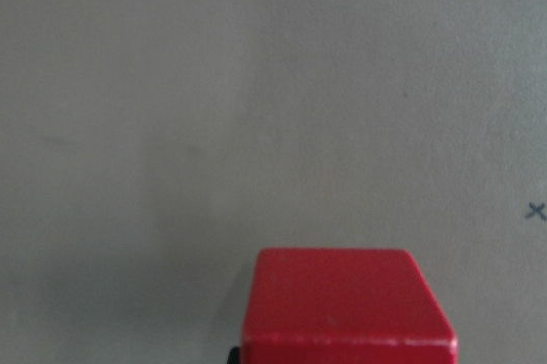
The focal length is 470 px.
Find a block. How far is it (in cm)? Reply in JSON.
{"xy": [325, 307], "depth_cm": 11.2}
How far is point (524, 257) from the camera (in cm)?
18.5
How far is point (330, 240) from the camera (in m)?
0.185
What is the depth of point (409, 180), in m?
0.182
